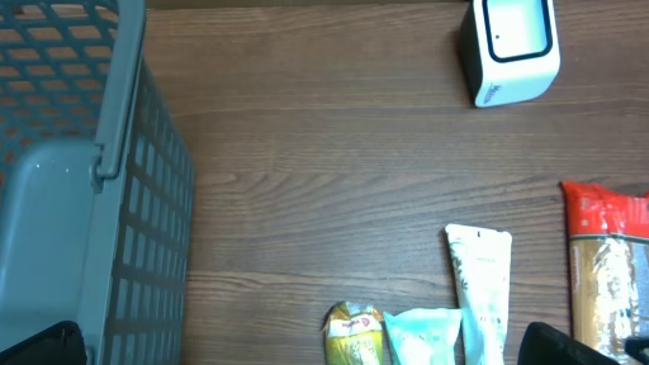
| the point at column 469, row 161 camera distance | 52.0 centimeters |
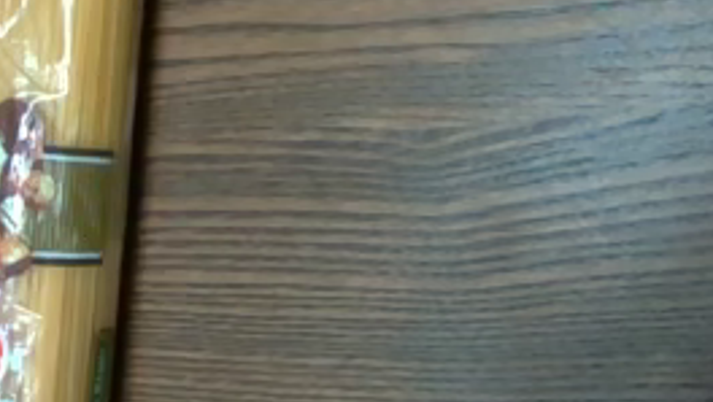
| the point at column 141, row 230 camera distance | 26.7 centimeters |
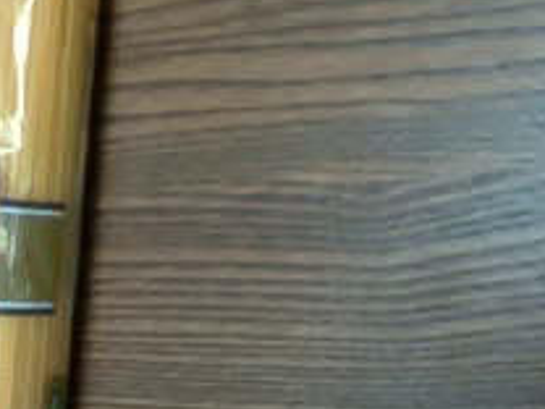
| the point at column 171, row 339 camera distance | 25.7 centimeters |
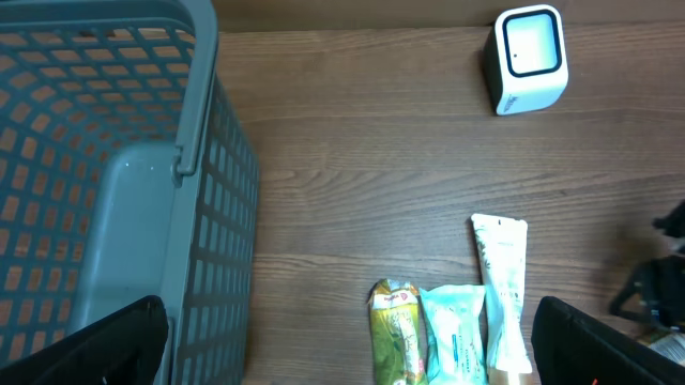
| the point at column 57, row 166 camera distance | 41.9 centimeters |
